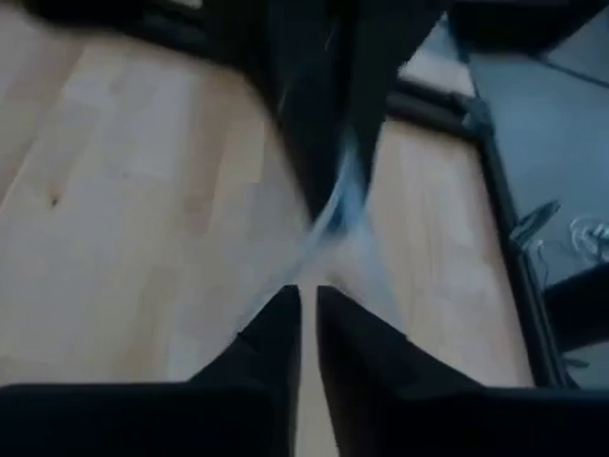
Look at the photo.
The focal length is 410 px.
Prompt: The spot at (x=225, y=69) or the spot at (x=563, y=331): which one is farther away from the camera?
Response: The spot at (x=563, y=331)

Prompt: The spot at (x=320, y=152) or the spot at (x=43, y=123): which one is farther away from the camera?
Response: The spot at (x=43, y=123)

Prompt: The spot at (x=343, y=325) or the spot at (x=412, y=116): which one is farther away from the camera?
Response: The spot at (x=412, y=116)

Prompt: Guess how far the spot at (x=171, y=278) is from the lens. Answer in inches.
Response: 13.5 in

